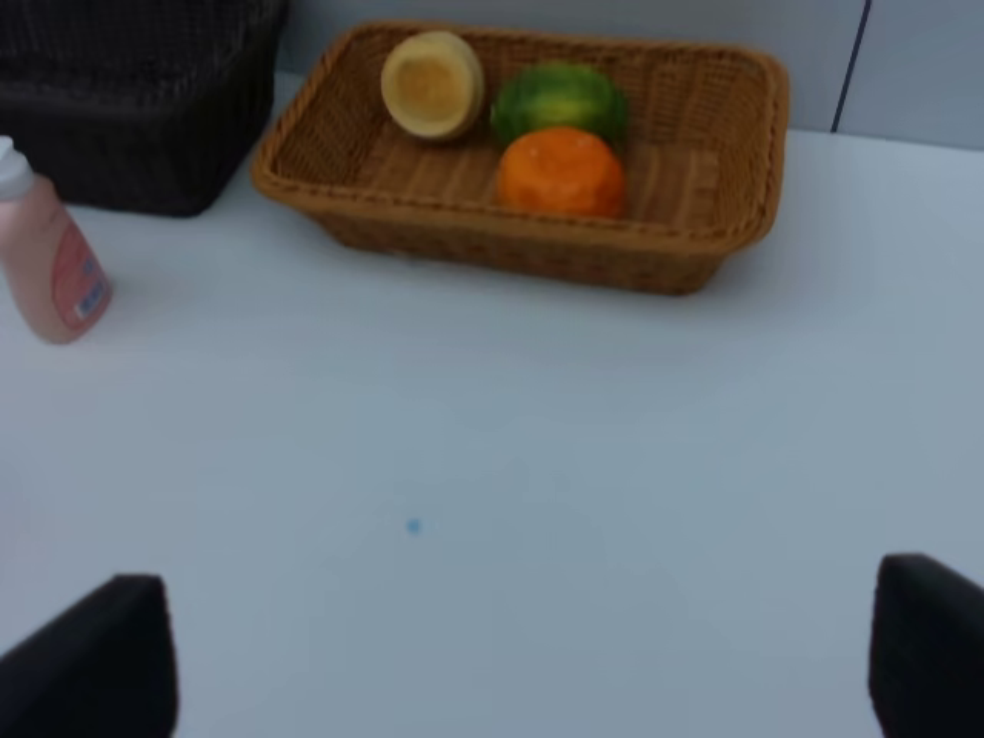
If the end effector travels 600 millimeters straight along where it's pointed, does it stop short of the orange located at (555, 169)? no
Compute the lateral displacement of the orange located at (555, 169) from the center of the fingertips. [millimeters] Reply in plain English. 34 millimeters to the right, approximately.
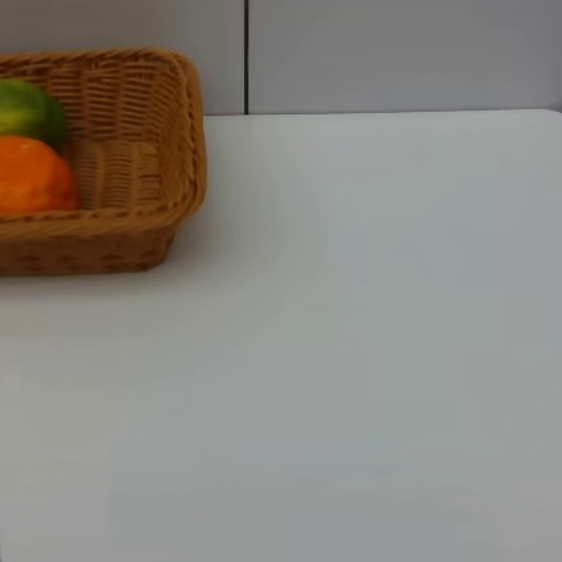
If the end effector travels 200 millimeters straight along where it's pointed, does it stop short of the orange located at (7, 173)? yes
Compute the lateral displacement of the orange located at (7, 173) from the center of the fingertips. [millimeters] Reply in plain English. 169 millimeters to the left, approximately.
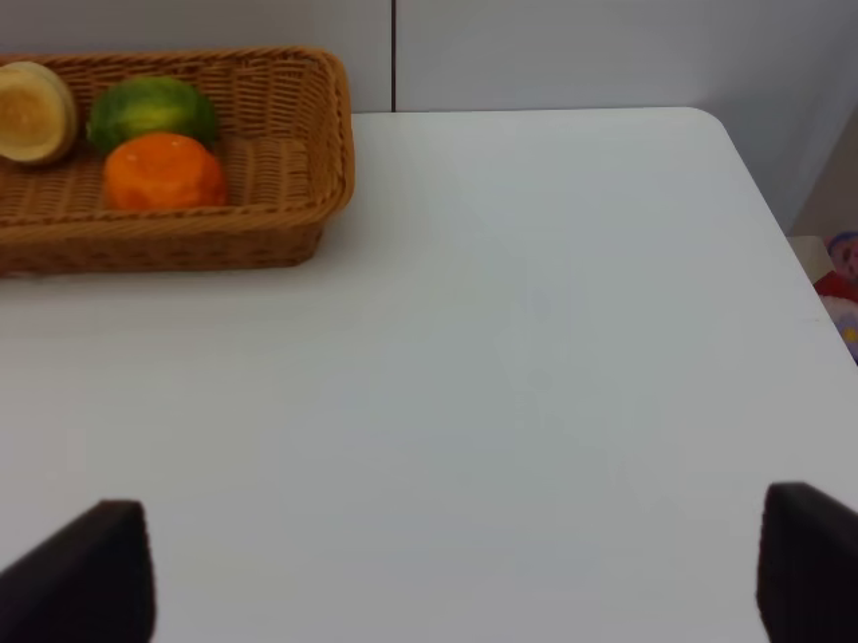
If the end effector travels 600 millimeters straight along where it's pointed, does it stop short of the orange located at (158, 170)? no
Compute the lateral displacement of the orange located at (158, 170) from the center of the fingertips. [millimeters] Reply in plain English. 169 millimeters to the left, approximately.
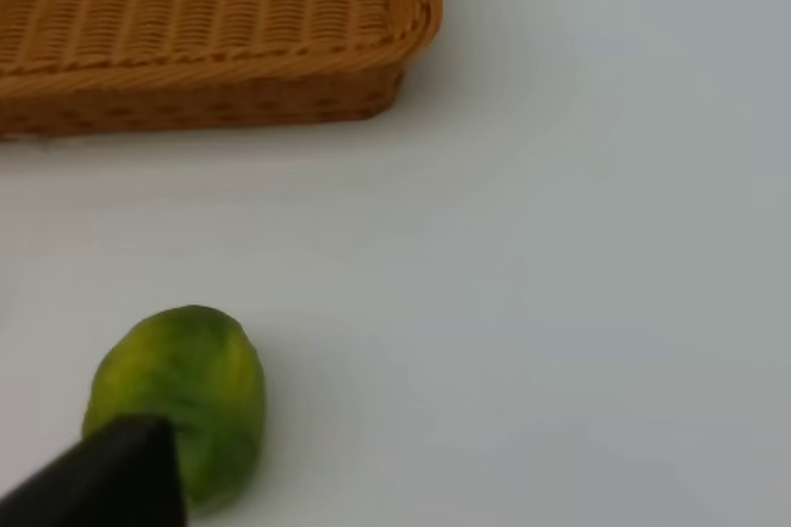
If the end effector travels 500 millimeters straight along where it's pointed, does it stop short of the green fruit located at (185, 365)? no
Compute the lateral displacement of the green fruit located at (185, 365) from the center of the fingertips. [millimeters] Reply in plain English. 128 millimeters to the left, approximately.
